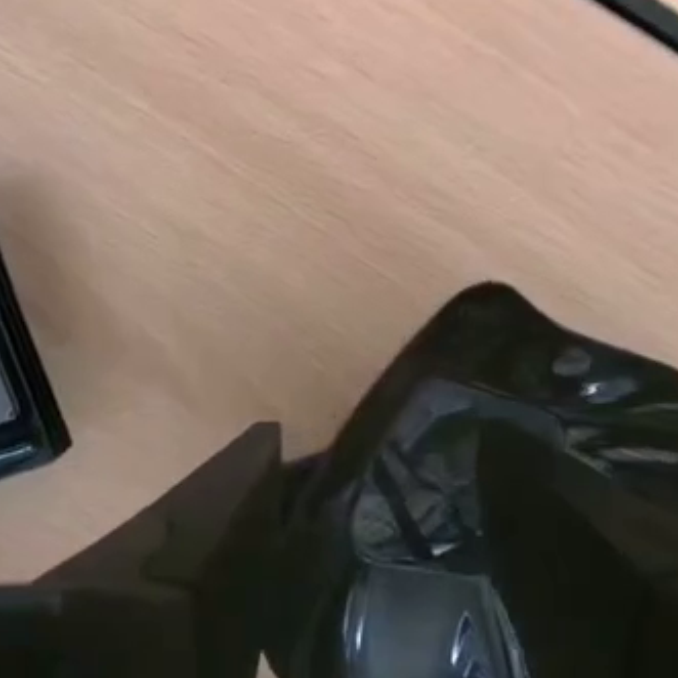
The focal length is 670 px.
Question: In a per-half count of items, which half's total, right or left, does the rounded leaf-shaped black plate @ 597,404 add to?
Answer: Right

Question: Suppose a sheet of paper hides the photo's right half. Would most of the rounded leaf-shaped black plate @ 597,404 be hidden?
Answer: Yes

